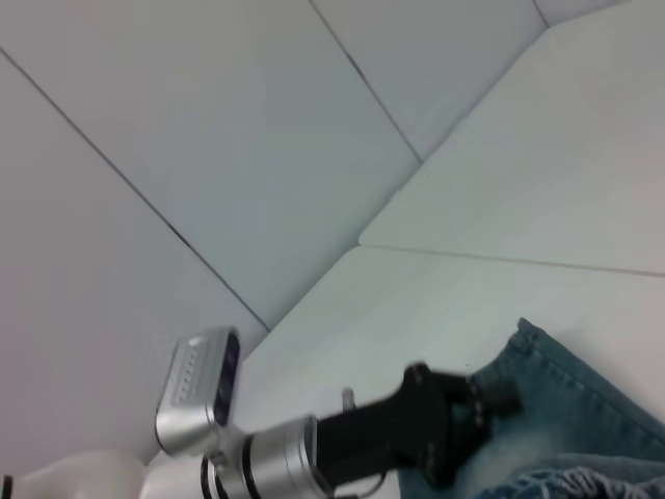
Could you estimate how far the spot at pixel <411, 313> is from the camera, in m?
0.767 meters.
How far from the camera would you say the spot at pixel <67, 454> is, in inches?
33.8 inches.
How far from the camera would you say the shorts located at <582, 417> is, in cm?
48.8 centimeters.
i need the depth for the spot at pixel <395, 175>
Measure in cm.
108.4 centimeters.
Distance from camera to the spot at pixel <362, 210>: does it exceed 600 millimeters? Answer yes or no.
Yes.
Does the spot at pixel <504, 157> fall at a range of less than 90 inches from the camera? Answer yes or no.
Yes.
